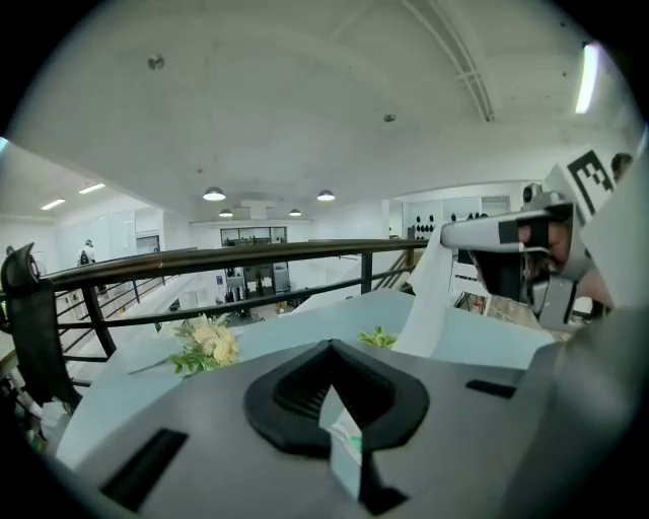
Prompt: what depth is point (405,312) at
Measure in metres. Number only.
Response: 0.534

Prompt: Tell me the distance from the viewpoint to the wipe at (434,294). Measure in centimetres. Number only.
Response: 16.2

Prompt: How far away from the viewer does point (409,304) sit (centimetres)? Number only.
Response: 60.4

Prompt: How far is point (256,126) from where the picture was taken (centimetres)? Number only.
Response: 238.1

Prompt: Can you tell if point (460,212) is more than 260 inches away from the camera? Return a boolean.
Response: False

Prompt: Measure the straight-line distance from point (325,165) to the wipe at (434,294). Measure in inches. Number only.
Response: 199.3

